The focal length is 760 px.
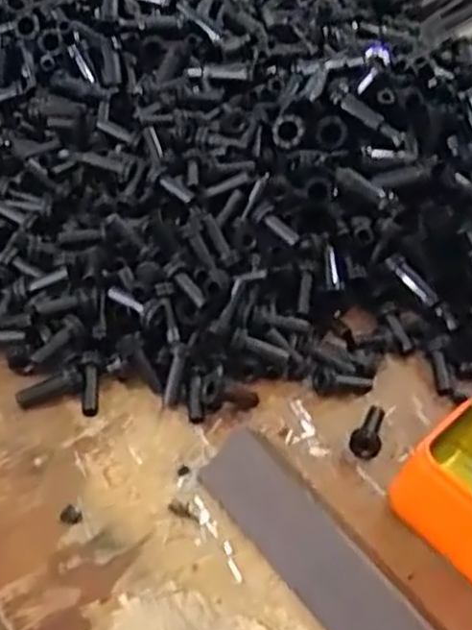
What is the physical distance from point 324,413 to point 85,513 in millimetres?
167

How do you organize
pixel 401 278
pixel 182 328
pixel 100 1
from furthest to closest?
pixel 100 1
pixel 401 278
pixel 182 328

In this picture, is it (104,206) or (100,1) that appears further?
(100,1)

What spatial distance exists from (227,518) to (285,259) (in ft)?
0.570

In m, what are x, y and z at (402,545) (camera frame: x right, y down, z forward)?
(0.088, 0.123, 0.449)

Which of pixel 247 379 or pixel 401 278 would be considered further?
pixel 401 278

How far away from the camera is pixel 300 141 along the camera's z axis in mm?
566

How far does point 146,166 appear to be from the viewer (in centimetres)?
52.6

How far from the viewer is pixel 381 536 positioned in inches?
17.64

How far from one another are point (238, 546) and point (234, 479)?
0.117 feet

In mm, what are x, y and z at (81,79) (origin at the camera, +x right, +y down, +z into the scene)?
(-127, -193, 592)

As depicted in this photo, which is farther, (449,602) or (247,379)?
(247,379)

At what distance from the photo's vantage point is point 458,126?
24.51 inches

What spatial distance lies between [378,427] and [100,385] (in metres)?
0.172

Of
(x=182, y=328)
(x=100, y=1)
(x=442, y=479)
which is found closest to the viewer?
(x=442, y=479)

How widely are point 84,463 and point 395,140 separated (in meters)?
0.338

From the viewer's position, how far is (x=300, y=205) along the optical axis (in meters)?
0.562

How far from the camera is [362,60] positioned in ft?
2.037

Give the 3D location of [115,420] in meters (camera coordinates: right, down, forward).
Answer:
(-0.073, 0.061, 0.453)

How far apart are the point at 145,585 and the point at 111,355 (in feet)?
0.436

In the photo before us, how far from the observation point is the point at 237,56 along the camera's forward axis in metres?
0.632

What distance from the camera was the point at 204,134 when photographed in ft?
1.802

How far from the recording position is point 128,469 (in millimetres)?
434
